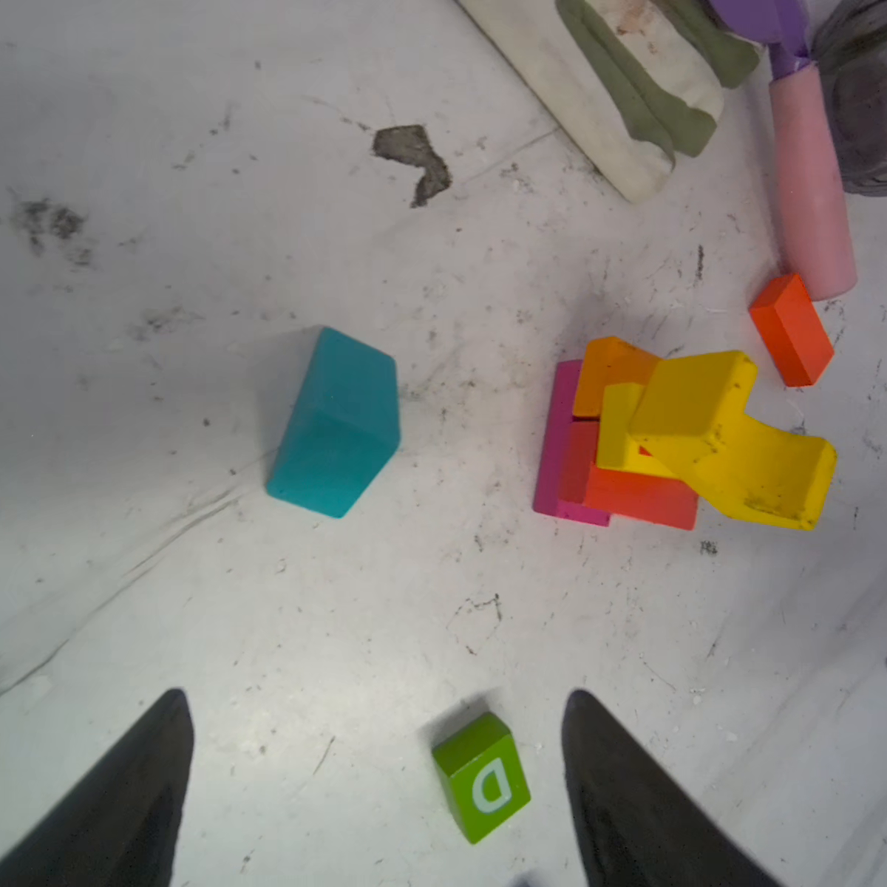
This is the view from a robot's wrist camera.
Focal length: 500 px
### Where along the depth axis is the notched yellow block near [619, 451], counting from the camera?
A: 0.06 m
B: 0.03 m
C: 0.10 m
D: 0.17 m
D

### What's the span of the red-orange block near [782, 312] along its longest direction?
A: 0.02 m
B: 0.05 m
B

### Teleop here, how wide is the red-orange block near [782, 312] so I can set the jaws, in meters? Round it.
0.03 m.

